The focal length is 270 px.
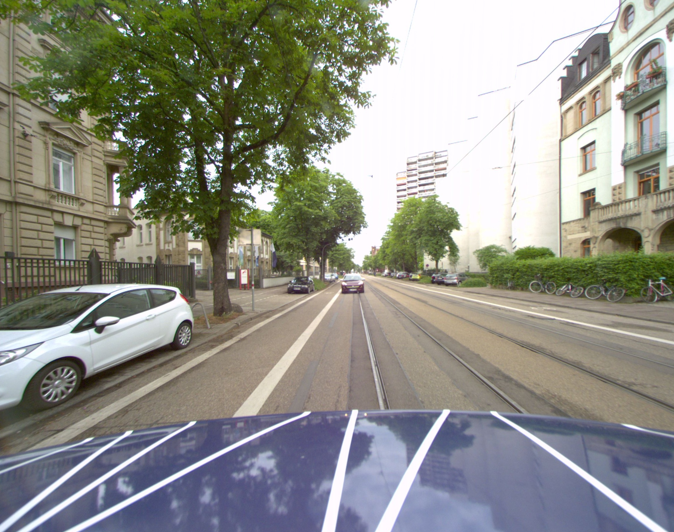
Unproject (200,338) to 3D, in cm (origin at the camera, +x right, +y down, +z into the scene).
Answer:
(-371, 200, 770)

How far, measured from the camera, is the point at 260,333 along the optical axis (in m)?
7.96

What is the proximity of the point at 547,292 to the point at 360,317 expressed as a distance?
1259 centimetres

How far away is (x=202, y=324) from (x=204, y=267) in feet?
69.5

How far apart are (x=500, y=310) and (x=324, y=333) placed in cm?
741

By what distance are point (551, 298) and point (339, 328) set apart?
12257mm

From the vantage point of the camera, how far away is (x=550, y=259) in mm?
17195

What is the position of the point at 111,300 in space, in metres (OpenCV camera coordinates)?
(-3.76, 0.60, 4.83)

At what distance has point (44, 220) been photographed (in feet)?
45.0

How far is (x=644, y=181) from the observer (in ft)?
53.0

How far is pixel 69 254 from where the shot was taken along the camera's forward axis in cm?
1536

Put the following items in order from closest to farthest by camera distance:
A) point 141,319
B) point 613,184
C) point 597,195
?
point 141,319 < point 613,184 < point 597,195

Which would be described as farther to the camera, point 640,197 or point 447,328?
point 640,197

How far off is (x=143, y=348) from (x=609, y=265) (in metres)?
16.7

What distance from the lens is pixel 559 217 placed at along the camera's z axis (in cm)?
2164

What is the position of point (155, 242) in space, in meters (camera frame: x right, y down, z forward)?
(-18.50, -2.39, 29.53)

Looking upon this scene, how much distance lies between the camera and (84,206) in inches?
616

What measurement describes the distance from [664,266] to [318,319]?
46.3 feet

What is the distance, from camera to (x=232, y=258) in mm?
33920

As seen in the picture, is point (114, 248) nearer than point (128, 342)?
No

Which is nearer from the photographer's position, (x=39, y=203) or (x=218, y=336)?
(x=218, y=336)

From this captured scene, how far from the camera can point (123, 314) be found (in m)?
5.33

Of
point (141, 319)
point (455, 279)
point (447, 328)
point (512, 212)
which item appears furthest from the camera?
point (512, 212)
